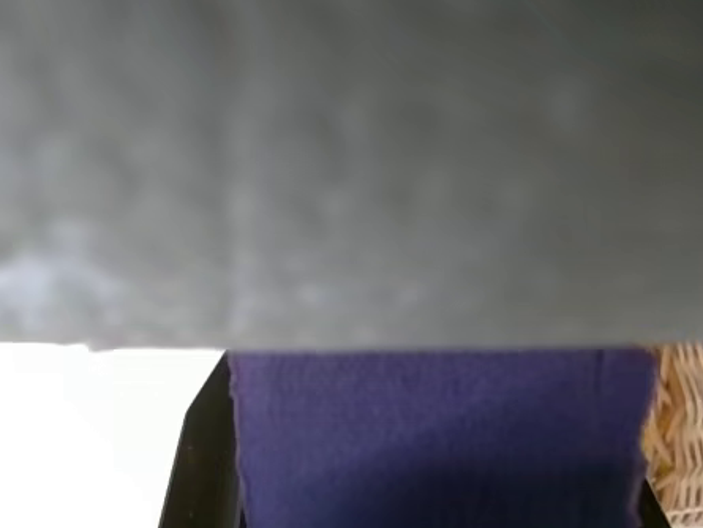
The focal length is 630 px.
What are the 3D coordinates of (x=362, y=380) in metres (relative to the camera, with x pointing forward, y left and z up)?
(0.056, -0.001, -0.010)

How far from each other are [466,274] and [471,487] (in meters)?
0.022

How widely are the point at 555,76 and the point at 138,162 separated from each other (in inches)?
1.16

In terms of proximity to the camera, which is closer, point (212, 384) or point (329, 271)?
point (329, 271)

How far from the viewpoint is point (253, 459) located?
0.191ft

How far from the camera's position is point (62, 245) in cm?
4.7

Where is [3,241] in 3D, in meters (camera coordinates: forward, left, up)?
(0.046, 0.027, 0.002)

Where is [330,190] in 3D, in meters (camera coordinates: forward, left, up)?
(0.045, 0.002, 0.005)

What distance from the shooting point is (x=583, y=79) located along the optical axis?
4.2 centimetres

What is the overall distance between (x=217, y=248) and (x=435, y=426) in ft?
0.084

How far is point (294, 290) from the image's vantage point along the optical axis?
50 mm

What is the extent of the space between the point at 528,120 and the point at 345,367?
0.085 ft

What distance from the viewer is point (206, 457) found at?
0.214 ft

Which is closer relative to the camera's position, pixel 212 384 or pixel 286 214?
pixel 286 214

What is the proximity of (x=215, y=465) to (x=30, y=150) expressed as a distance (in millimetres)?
38

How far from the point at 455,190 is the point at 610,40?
0.047ft

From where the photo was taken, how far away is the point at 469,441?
0.058 meters

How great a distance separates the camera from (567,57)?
0.042 meters

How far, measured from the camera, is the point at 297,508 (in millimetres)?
60

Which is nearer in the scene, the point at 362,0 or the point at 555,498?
the point at 362,0

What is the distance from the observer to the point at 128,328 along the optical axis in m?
0.053
